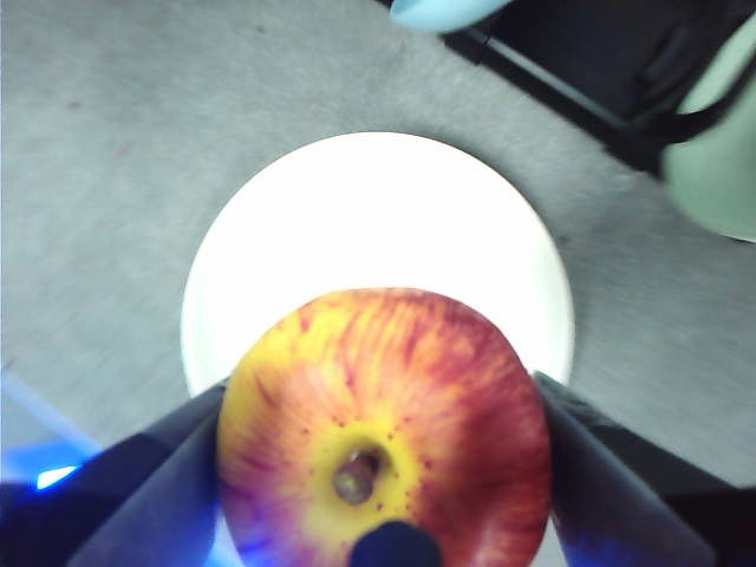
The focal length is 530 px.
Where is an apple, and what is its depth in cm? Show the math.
Position in the image: (384, 406)
Endpoints: (219, 427), (546, 427)
Apparent span = 546 - 219 = 327 px
True span ≈ 6.0 cm
Depth = focal length × true span / apparent span = 530 × 6.0 / 327 = 9.7 cm
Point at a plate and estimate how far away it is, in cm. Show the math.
Position in the image: (366, 209)
Endpoints: (191, 267), (558, 254)
Apparent span = √((558 - 191)² + (267 - 254)²) = 367 px
True span ≈ 19.2 cm
Depth = focal length × true span / apparent span = 530 × 19.2 / 367 = 27.7 cm
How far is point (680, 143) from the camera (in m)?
0.266
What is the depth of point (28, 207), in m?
0.319
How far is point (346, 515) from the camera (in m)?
0.088
